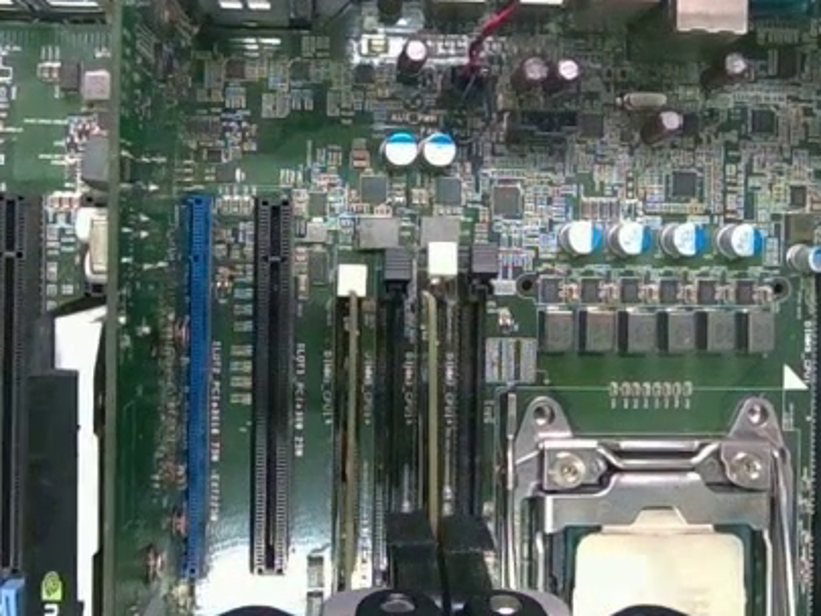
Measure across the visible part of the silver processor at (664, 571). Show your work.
Real size ≈ 4.3 cm
Edges: (576, 571), (744, 571)
Apparent size = 744 - 576 = 168 px
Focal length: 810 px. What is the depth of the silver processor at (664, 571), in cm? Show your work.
Depth = focal length × real size / apparent size = 810 × 4.3 / 168 = 20.7 cm
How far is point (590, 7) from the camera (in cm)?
18.6
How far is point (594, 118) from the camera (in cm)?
20.5
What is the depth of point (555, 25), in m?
0.202
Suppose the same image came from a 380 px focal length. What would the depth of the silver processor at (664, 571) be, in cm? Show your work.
Depth = focal length × real size / apparent size = 380 × 4.3 / 168 = 9.7 cm
